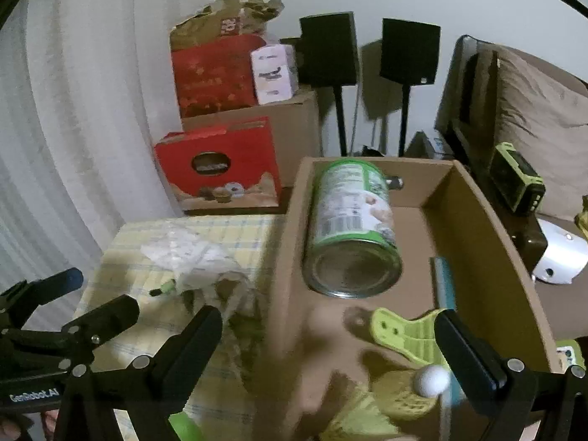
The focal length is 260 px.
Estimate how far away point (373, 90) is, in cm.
88.4
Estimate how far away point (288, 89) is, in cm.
60.0
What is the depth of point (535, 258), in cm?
36.9
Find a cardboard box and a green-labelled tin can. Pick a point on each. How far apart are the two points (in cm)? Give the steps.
Cardboard box: pixel (315, 340), depth ≈ 25.5 cm
Green-labelled tin can: pixel (352, 256), depth ≈ 24.4 cm
Offset in the image plane ≈ 9.7 cm
Depth offset = 25.5 − 24.4 = 1.1 cm
Total distance = √(offset in the image plane² + depth offset²) = √(9.7² + 1.1²) = 9.8 cm
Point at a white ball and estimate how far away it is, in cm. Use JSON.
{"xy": [431, 380], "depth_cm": 14.9}
